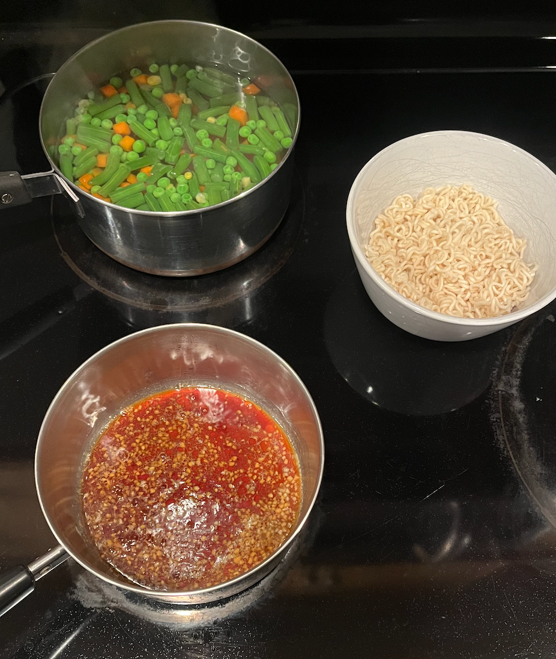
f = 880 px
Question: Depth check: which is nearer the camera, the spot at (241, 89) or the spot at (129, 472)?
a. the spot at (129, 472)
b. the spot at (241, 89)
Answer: a.

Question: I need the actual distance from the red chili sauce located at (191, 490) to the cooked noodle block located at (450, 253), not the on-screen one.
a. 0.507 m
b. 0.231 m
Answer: b.

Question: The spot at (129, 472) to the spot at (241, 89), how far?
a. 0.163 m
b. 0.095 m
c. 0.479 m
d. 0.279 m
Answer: d.

